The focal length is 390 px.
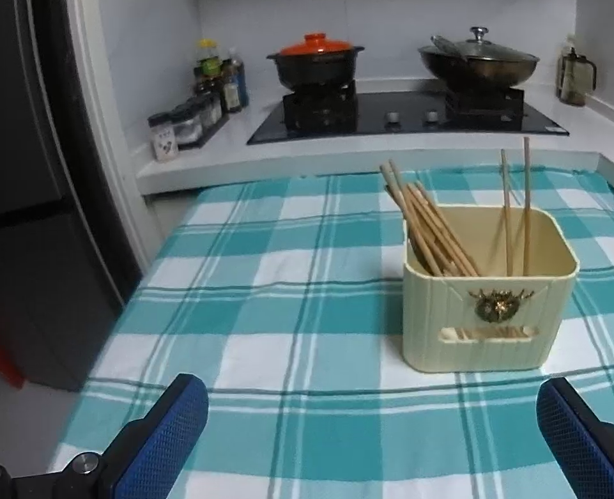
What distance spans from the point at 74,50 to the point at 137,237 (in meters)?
0.436

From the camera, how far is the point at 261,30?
1.138 meters

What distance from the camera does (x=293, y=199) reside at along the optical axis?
2.377 ft

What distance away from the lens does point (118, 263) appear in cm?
88.8

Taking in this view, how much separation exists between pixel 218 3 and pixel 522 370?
1306 millimetres

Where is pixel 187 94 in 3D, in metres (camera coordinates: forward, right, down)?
(1.070, -0.365, -0.454)

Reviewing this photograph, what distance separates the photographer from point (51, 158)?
0.756m

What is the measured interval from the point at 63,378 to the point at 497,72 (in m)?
1.739

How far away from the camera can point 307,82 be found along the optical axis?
3.004 feet

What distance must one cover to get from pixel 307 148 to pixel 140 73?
0.456m

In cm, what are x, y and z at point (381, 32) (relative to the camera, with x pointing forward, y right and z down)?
(110.2, 21.2, -69.0)

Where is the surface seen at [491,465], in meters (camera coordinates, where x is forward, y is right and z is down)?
(0.271, 0.150, 0.184)

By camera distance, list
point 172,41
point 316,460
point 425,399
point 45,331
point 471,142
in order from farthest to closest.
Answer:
1. point 45,331
2. point 172,41
3. point 471,142
4. point 425,399
5. point 316,460

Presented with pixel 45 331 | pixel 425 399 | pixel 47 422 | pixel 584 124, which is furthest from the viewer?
pixel 47 422

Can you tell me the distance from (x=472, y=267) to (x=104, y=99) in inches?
29.20

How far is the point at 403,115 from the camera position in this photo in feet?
2.998

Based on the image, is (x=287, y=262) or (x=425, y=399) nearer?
(x=425, y=399)

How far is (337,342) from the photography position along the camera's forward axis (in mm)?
424

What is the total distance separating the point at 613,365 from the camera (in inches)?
12.43

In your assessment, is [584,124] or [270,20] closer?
[584,124]

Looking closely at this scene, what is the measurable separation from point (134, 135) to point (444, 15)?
965 mm

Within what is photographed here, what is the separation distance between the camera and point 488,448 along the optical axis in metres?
0.286

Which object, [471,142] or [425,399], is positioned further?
[471,142]
